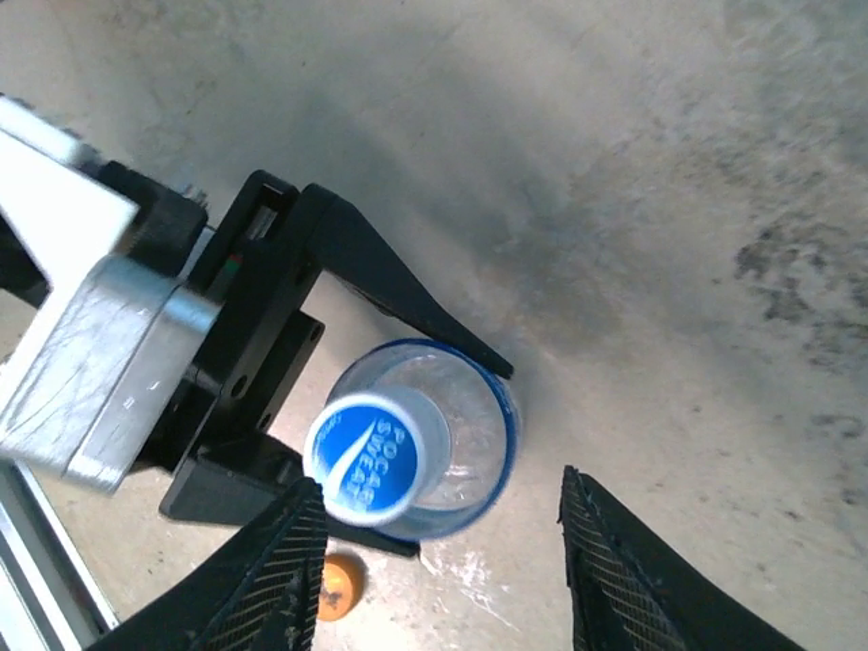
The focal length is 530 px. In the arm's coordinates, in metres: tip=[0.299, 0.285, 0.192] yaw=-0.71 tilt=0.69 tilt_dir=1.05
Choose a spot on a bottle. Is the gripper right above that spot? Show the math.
Bottle: pixel (411, 444)
Where the gripper would land: (477, 473)
Gap right in the picture ≈ -0.011 m
Gap up in the picture ≈ 0.009 m
Picture right, in the arm's axes = (cos(yaw), sin(yaw)) = (cos(-0.71), sin(-0.71)) = (0.758, -0.652)
Picture up, in the arm's axes = (-sin(yaw), cos(yaw)) = (0.652, 0.758)
Move = gap right × picture right + gap up × picture up = -0.011 × (0.758, -0.652) + 0.009 × (0.652, 0.758) = (-0.002, 0.014) m
Goal = tip + move = (0.299, 0.285) + (-0.002, 0.014) = (0.297, 0.299) m
Distance to move = √((-0.002)² + 0.014²) = 0.014 m
Lined up (within 0.02 m)? 0.014 < 0.02, so yes
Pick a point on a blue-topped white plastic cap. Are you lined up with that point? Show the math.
Blue-topped white plastic cap: pixel (362, 446)
Where the gripper would land: (477, 473)
Gap right in the picture ≈ -0.021 m
Gap up in the picture ≈ 0.009 m
Picture right, in the arm's axes = (cos(yaw), sin(yaw)) = (cos(-0.71), sin(-0.71)) = (0.758, -0.652)
Picture up, in the arm's axes = (-sin(yaw), cos(yaw)) = (0.652, 0.758)
Move = gap right × picture right + gap up × picture up = -0.021 × (0.758, -0.652) + 0.009 × (0.652, 0.758) = (-0.010, 0.021) m
Goal = tip + move = (0.299, 0.285) + (-0.010, 0.021) = (0.289, 0.306) m
Distance to move = √((-0.010)² + 0.021²) = 0.023 m
Lined up (within 0.02 m)? 0.023 ≥ 0.02, so no
